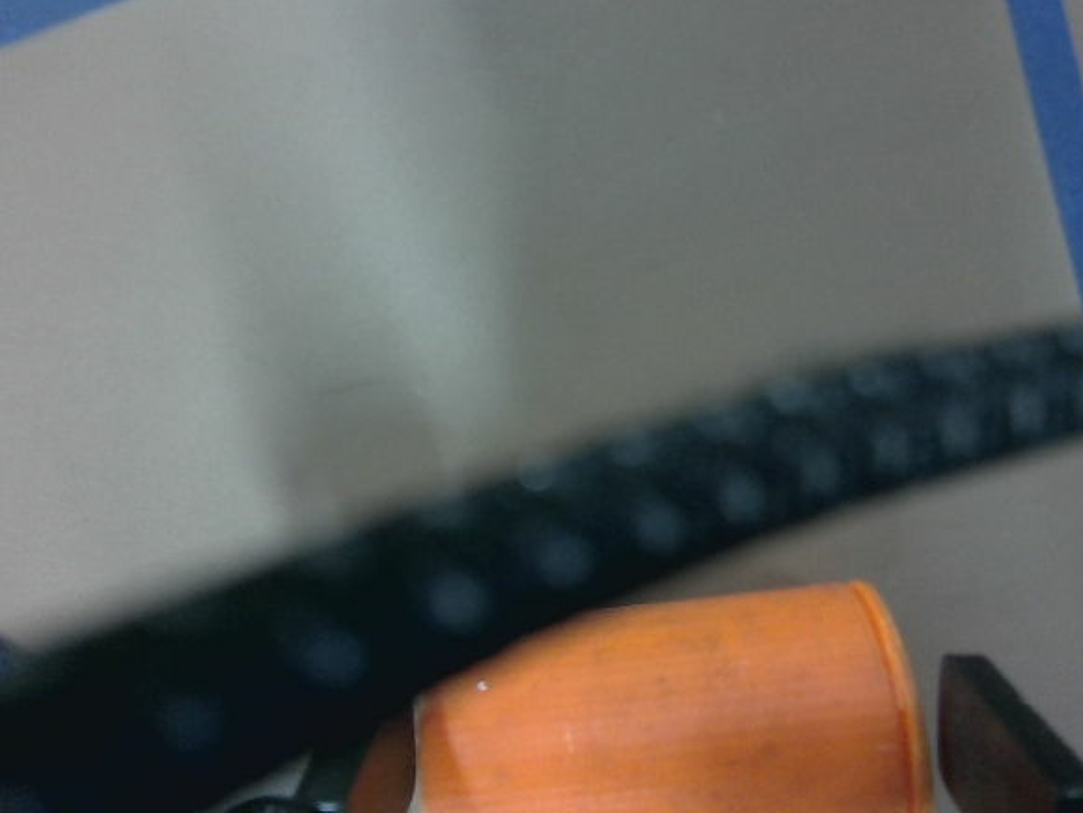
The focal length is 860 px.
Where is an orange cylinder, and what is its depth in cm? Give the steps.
Location: (752, 702)
Edge pixels: (427, 698), (914, 698)
Apparent span = 914 − 427 = 487 px
Physical span ≈ 8.0 cm
Depth = focal length × physical span / apparent span = 860 × 8.0 / 487 = 14.1 cm
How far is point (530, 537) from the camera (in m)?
0.169
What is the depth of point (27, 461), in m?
0.172
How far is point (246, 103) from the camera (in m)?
0.161
